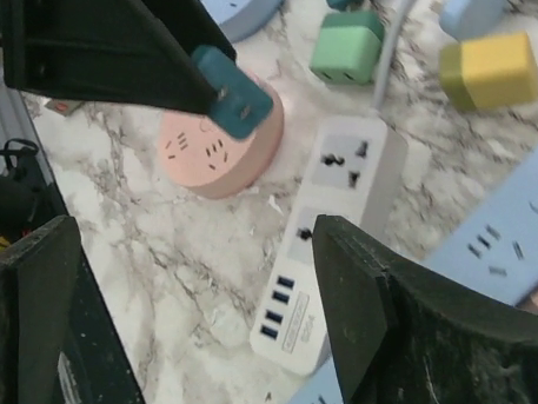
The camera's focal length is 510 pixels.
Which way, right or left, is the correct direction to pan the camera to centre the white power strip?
Right.
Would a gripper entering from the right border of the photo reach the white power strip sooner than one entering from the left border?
Yes.
